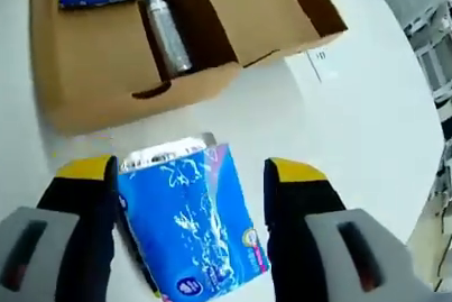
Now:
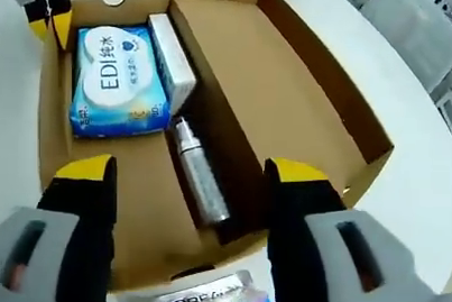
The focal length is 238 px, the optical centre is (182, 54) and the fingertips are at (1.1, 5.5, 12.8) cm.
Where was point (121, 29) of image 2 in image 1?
out of view
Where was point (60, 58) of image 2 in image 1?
out of view
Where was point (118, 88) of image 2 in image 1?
out of view
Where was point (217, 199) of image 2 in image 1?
[180, 51]
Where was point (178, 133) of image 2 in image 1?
out of view
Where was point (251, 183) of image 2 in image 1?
[213, 34]
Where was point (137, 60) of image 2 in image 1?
out of view
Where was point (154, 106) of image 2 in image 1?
out of view
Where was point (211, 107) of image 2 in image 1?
out of view
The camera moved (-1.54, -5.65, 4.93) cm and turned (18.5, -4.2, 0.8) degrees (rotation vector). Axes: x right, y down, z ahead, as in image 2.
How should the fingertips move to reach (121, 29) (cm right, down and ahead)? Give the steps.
Match in image 1: out of view, so can't triangulate
Estimated depth ≈ 27.8 cm
Right of the camera ≈ -7.3 cm
Down from the camera ≈ -2.9 cm
From the fingertips = (right, down, depth) - fingertips = (-7.3, -2.9, 27.8) - (1.1, 5.5, 12.8) = (-8.4, -8.4, 15.0) cm
Would the fingertips close on that exact spot? no
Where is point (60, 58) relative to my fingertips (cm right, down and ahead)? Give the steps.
Match in image 1: out of view, so can't triangulate
Estimated depth ≈ 26.4 cm
Right of the camera ≈ -15.1 cm
Down from the camera ≈ 0.6 cm
From the fingertips = (right, down, depth) - fingertips = (-15.1, 0.6, 26.4) - (1.1, 5.5, 12.8) = (-16.2, -4.9, 13.6) cm
Would the fingertips close on that exact spot? no
